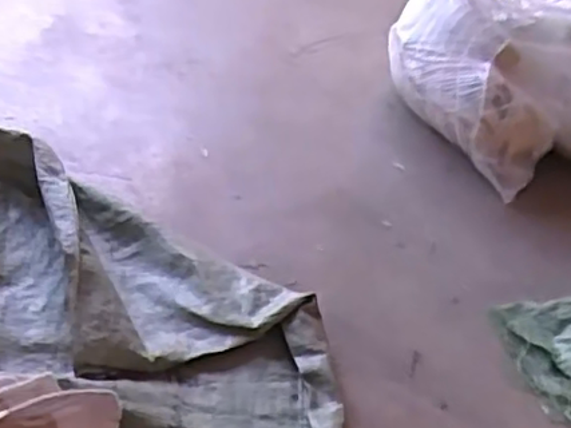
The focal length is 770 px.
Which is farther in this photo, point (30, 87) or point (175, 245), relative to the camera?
point (30, 87)

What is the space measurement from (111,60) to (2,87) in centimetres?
22.8

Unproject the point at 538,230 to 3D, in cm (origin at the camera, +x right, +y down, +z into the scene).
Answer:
(40.7, 3.2, 132.6)

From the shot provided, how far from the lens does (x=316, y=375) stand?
986 millimetres

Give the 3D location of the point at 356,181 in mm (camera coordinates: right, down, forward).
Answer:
(114, -52, 1339)

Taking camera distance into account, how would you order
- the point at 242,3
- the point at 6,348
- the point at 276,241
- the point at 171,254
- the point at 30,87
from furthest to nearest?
1. the point at 242,3
2. the point at 30,87
3. the point at 276,241
4. the point at 171,254
5. the point at 6,348

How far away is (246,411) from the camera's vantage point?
37.08 inches

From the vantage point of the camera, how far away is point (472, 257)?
123.4 cm

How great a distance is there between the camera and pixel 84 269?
0.978m

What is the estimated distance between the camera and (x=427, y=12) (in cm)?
145.1

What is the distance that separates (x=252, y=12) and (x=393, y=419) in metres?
0.980

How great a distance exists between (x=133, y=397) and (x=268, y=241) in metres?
0.396

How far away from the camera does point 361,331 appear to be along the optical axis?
106.1 cm

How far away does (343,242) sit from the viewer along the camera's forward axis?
47.81 inches

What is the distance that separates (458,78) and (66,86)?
69.3 cm

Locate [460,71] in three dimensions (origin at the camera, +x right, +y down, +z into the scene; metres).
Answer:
(0.288, -0.235, 1.381)

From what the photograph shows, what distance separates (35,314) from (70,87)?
57.3 cm

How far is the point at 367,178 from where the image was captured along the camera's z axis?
4.416 feet

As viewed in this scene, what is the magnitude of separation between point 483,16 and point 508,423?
2.296 feet

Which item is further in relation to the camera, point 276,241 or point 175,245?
point 276,241

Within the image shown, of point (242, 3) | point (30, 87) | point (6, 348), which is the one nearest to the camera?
point (6, 348)

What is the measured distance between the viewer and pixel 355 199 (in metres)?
1.298
